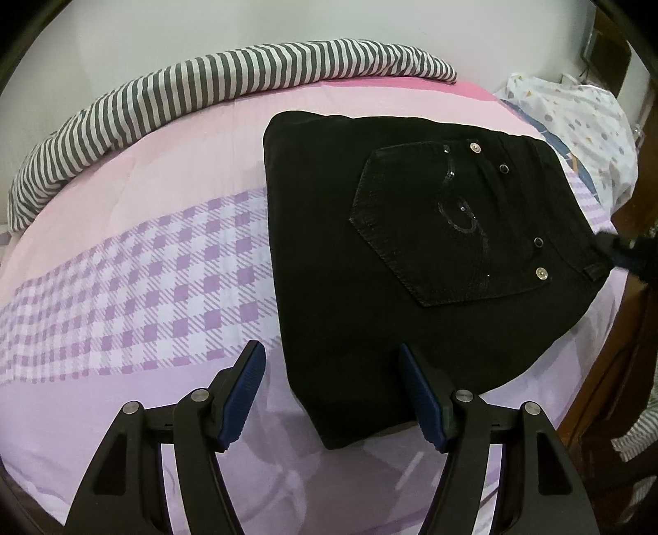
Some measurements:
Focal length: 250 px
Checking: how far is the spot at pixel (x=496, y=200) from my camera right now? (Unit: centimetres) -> The camera is 14.8 cm from the spot at pixel (x=496, y=200).
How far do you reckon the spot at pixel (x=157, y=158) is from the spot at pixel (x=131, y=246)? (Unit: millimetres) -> It's about 141 mm.
